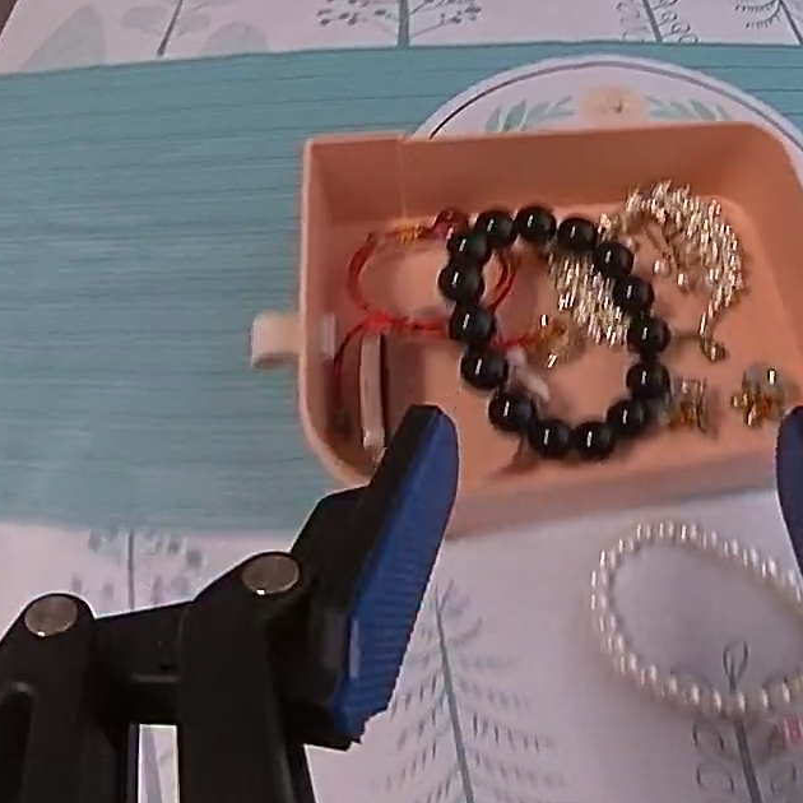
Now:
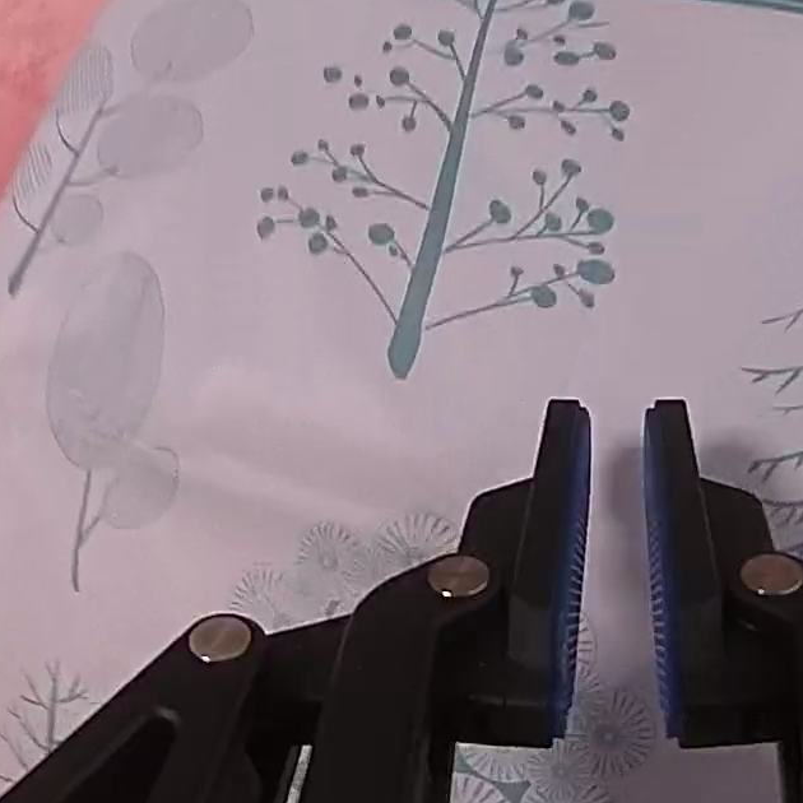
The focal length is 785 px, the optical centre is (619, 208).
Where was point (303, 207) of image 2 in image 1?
hidden
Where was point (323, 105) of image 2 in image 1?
hidden
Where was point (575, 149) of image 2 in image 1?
hidden
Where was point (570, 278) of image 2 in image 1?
hidden
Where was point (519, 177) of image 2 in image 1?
hidden
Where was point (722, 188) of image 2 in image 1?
hidden
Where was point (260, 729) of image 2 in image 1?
on the gripper
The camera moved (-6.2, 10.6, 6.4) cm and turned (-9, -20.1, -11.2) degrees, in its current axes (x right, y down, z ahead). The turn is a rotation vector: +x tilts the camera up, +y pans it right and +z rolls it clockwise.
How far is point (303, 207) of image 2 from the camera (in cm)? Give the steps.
In image 1: hidden, so can't triangulate
Estimated depth ≈ 17.1 cm
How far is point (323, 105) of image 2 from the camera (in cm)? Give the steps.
In image 1: hidden, so can't triangulate
Estimated depth ≈ 18.5 cm
